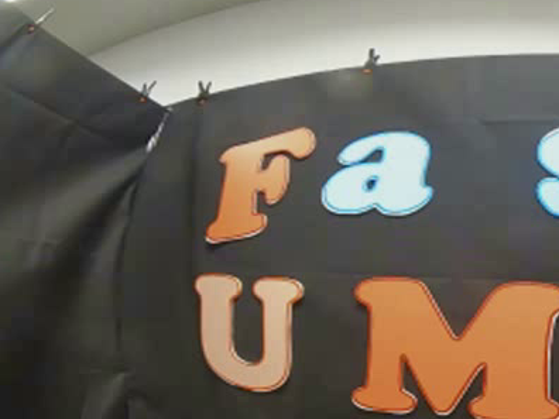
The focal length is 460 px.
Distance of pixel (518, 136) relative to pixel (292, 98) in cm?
58.9

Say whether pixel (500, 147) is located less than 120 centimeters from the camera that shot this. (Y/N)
Y

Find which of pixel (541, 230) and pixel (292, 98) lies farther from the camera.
pixel (292, 98)

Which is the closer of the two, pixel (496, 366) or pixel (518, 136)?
pixel (496, 366)

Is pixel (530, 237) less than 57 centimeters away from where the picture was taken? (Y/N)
N

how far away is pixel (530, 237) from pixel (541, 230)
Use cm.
2.6

